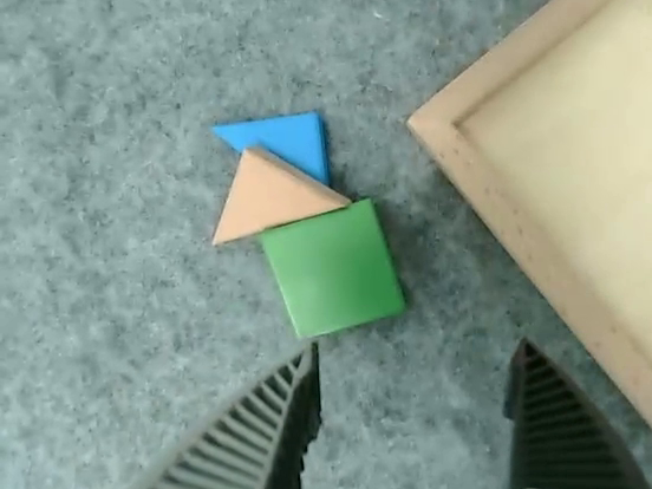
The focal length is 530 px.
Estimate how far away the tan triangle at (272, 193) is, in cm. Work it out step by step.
Actual size ≈ 2.1 cm
Opposite edges: (259, 148), (281, 223)
Size in the image = √((281 − 259)² + (223 − 148)²) = 78 px
Distance from the camera = focal length × actual size ÷ size in the image = 530 × 2.1 ÷ 78 = 14.3 cm
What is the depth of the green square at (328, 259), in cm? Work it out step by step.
Actual size ≈ 3.1 cm
Opposite edges: (315, 217), (350, 325)
Size in the image = √((350 − 315)² + (325 − 217)²) = 114 px
Distance from the camera = focal length × actual size ÷ size in the image = 530 × 3.1 ÷ 114 = 14.4 cm
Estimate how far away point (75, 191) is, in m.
0.17
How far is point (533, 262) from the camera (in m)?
0.14
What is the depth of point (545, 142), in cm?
14.5
